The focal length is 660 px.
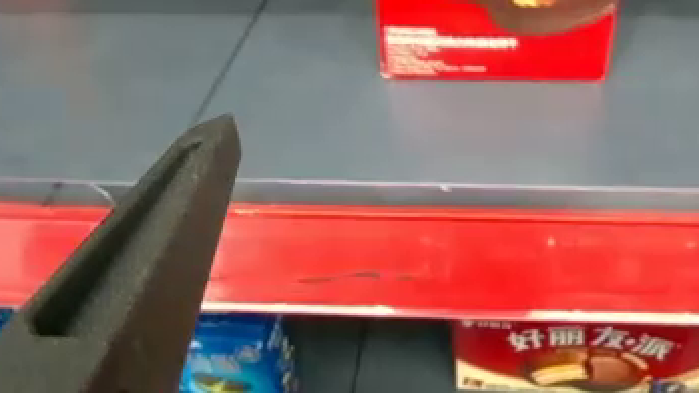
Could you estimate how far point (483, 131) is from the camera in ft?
0.814

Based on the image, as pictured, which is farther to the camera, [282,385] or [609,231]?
[282,385]

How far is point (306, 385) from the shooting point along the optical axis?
626 millimetres

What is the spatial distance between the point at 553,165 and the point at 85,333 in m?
0.182

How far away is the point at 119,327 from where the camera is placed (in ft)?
0.268

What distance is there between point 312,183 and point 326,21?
12.2 centimetres

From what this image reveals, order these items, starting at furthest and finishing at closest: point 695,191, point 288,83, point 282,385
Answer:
point 282,385 > point 288,83 > point 695,191

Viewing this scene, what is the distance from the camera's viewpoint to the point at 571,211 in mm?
219

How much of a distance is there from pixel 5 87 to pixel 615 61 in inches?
10.68

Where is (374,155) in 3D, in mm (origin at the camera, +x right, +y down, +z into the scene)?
(10, -15, 245)

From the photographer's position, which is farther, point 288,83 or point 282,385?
point 282,385

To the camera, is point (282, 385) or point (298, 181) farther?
point (282, 385)

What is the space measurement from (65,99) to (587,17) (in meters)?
0.222

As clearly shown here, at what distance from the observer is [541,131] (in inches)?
9.61

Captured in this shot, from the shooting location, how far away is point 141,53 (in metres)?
0.323

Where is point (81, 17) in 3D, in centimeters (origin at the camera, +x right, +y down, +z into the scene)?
(-13.6, -9.3, 35.7)

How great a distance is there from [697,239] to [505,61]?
106 mm

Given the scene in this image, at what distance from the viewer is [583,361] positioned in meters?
0.557

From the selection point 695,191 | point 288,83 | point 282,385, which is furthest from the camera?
point 282,385

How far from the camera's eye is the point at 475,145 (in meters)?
0.242

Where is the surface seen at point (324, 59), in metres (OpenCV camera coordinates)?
(-0.011, -0.063, 0.302)

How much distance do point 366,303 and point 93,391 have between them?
0.563 ft

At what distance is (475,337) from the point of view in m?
0.561
